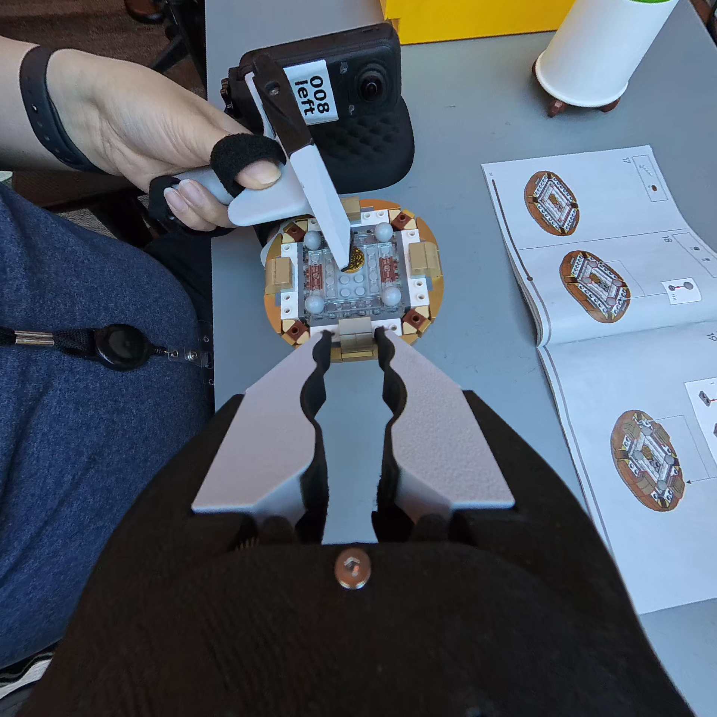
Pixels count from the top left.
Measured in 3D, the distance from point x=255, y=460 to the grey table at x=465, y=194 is 12.4 inches.
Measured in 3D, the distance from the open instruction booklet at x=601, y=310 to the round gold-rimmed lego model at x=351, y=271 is 8.7 inches.
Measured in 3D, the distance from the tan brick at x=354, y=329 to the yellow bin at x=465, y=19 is 16.1 inches.
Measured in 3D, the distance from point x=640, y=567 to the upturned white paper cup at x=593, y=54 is 16.7 inches.
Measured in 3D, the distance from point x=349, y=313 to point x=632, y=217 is 12.4 inches.
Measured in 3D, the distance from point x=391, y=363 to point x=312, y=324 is 2.6 inches.
